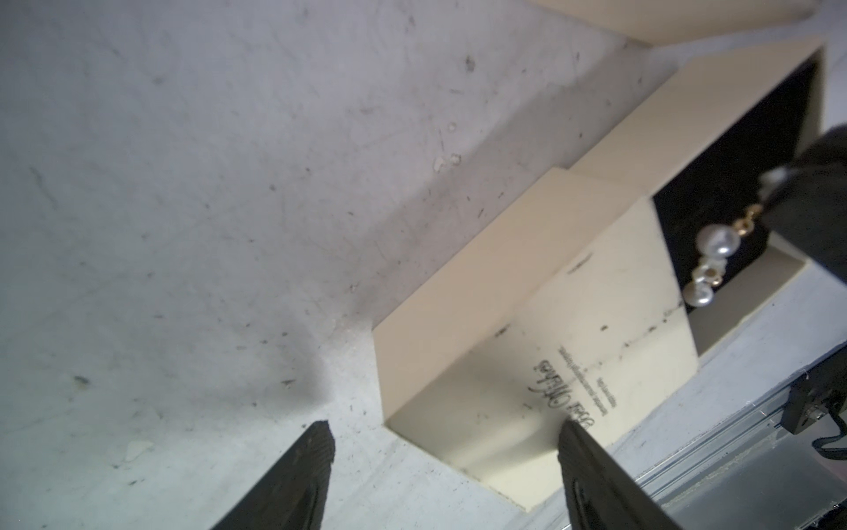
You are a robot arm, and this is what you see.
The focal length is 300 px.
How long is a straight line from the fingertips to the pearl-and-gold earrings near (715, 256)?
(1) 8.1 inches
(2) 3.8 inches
2
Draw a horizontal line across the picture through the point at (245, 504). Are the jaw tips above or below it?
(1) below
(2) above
2
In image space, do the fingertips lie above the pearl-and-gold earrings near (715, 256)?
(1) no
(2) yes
1
